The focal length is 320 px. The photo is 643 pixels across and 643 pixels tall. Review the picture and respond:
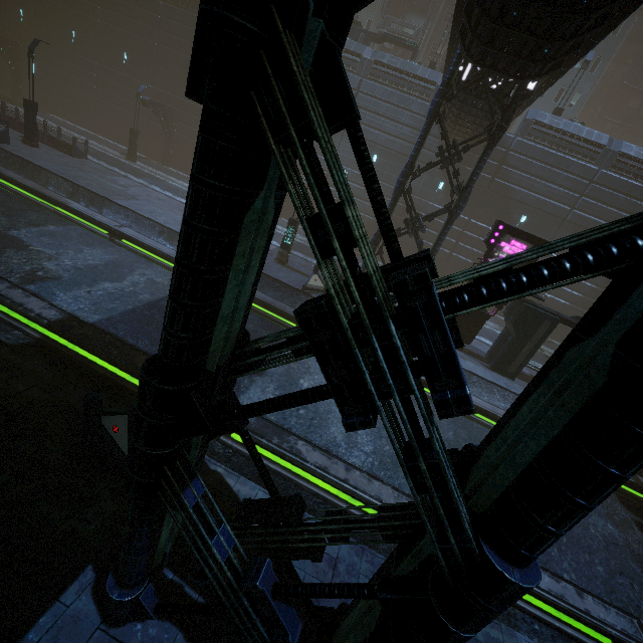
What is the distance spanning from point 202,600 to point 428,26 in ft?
147

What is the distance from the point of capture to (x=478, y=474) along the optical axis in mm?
2492

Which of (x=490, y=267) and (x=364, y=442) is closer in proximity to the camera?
(x=490, y=267)

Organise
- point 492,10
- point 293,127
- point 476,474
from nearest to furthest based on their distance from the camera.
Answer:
point 293,127 < point 476,474 < point 492,10

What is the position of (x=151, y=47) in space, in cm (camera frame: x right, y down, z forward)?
(-1464, -2354, 2764)

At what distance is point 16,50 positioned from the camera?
30.8 meters

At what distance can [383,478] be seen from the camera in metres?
8.58

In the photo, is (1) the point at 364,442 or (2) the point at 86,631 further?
(1) the point at 364,442

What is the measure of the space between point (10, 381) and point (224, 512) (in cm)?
464

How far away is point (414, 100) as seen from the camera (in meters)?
23.7

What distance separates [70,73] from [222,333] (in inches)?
1701

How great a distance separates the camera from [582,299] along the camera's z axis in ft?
81.7

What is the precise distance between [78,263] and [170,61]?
84.7ft

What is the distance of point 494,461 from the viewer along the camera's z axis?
7.87ft

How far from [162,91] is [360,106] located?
17986 millimetres

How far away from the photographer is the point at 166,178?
25.9 meters

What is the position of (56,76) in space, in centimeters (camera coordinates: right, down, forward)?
(-2548, -2354, 3094)

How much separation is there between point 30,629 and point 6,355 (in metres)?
4.97

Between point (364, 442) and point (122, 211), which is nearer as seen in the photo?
point (364, 442)

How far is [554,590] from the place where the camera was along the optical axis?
22.0 ft

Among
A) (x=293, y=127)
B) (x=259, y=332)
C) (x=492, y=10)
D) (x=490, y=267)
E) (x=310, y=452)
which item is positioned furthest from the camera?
(x=259, y=332)

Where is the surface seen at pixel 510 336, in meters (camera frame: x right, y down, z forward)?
(8.87, 0.68, 15.06)

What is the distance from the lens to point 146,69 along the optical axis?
28.6 metres
